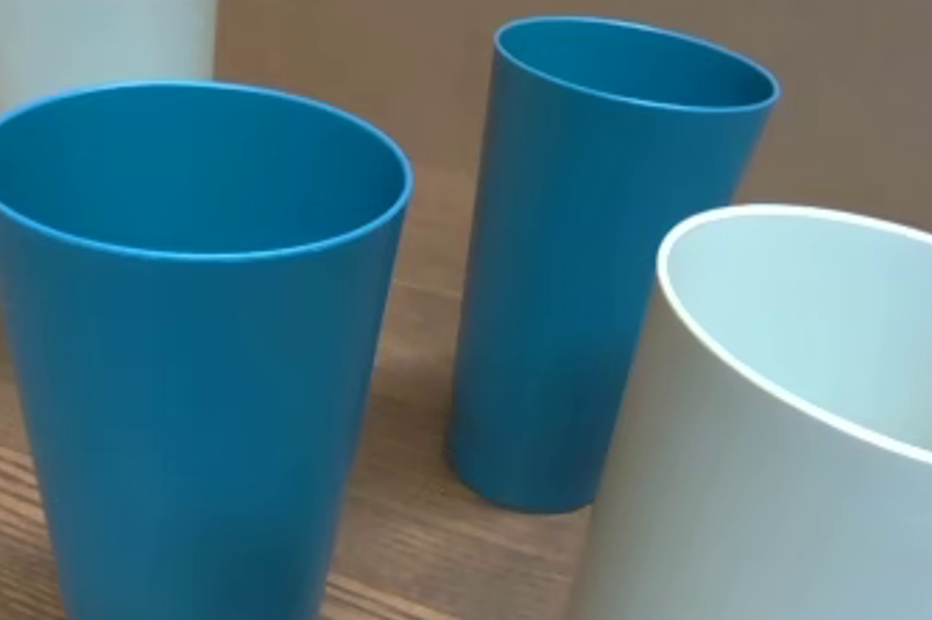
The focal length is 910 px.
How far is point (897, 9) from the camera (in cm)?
48.1
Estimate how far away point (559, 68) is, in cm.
32.1
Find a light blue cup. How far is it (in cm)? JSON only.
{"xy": [193, 202], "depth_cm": 23.8}
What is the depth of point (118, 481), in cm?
19.0
